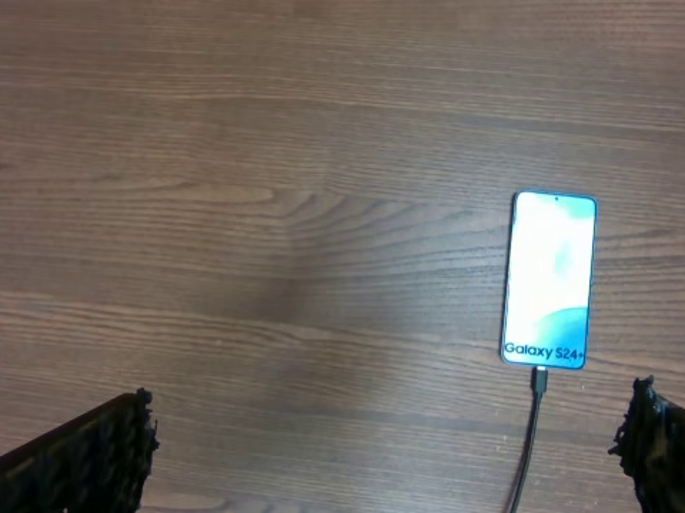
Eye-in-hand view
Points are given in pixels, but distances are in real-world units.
* **spatial distance pixel (531, 355) to pixel (134, 335):** 36.3 cm
* **pixel (269, 402) camera range:** 42.6 cm
* **camera depth of pixel (134, 335):** 44.1 cm
* **pixel (531, 355) depth from viewpoint:** 40.3 cm
* **depth at pixel (408, 87):** 43.9 cm
